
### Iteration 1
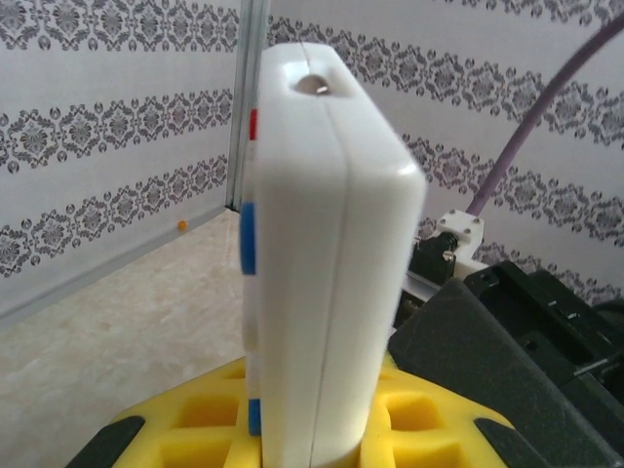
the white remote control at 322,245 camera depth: 0.04m.
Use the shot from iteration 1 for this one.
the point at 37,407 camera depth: 0.39m.
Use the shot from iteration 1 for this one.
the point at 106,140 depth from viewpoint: 0.54m.

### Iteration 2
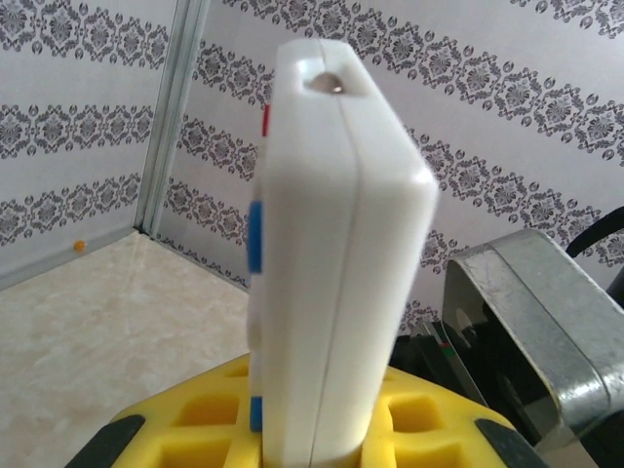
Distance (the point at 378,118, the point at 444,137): 0.60m.
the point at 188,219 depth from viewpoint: 0.79m.
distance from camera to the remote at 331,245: 0.04m.

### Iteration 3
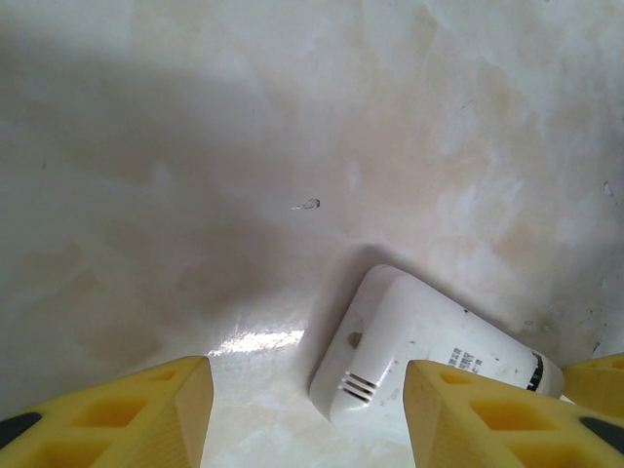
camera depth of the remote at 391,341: 0.12m.
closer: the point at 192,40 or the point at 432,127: The point at 192,40.
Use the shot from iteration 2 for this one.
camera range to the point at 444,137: 0.59m.
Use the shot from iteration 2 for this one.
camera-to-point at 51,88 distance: 0.50m.
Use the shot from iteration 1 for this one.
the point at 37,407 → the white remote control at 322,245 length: 0.47m.
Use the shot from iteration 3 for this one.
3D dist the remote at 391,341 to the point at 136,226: 0.08m.
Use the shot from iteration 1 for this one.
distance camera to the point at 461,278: 0.18m.
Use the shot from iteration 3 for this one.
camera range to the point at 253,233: 0.11m.
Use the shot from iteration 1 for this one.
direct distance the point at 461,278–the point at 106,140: 0.53m.
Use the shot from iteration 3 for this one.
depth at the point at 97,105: 0.09m.
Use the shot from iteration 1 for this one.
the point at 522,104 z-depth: 0.56m.
